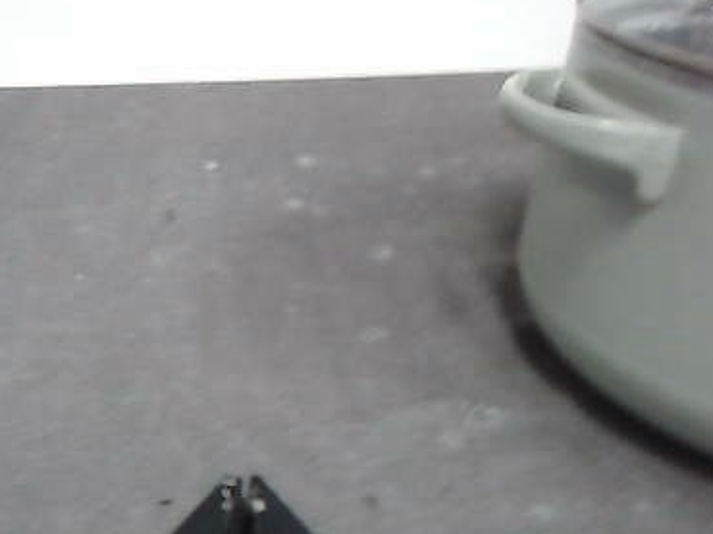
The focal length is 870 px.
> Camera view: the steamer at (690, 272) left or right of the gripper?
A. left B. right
B
